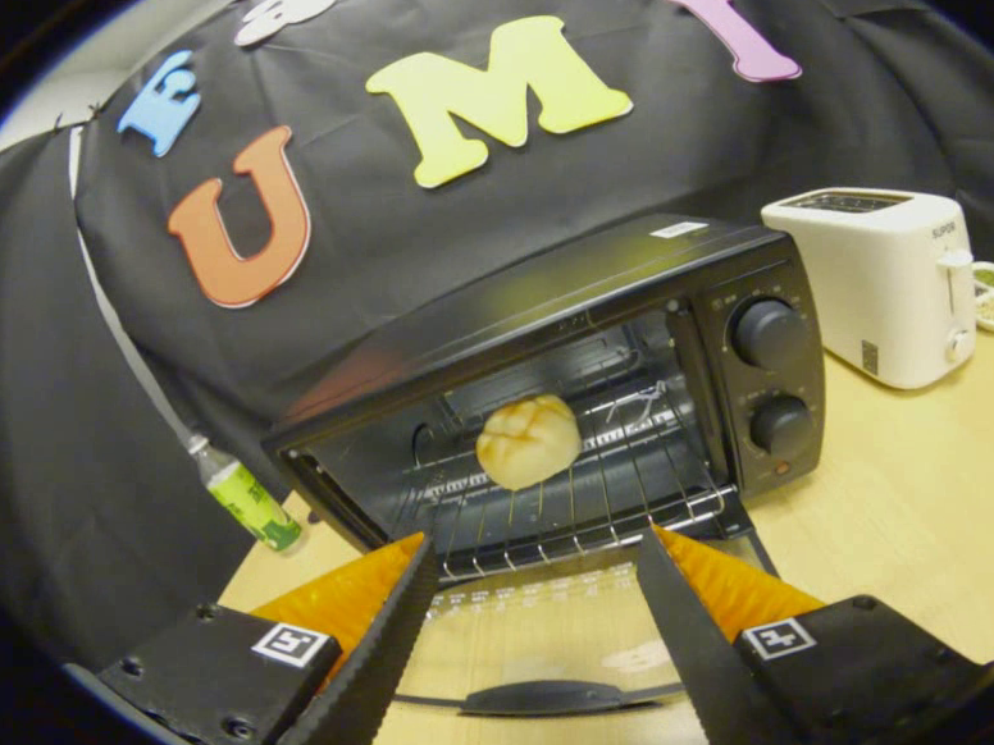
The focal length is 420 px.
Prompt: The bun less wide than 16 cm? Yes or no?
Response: Yes.

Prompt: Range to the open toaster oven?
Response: 41.0 cm.

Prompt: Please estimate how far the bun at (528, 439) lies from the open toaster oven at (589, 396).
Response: 16.9 cm.

